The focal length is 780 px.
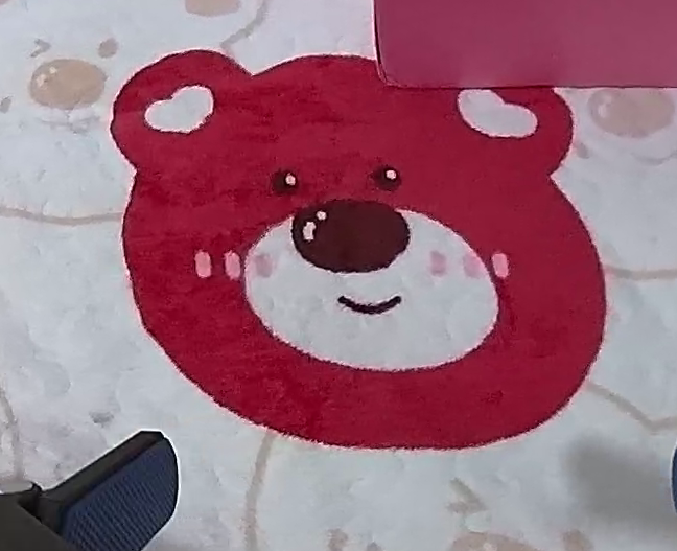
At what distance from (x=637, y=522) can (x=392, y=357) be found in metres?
0.123

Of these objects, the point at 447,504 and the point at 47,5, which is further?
the point at 47,5

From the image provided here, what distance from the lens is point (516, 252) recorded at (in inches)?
13.35

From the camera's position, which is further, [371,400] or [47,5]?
[47,5]

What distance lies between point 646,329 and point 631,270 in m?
0.028

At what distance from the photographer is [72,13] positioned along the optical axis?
1.373 feet

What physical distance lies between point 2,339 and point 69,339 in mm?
37

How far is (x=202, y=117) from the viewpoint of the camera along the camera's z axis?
383 mm

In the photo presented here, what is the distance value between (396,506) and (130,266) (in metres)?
0.163

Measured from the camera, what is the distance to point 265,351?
0.330 metres

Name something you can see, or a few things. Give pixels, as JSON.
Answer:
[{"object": "pink box", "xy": [628, 17]}]

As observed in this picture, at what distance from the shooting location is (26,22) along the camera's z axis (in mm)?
420

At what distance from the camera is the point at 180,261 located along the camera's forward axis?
1.155 ft

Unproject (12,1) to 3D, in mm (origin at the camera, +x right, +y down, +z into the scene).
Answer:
(-203, -166, 427)

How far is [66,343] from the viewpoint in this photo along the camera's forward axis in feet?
1.114

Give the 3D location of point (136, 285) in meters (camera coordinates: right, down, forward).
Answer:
(-0.093, 0.005, 0.348)

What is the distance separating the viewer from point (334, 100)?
379 millimetres
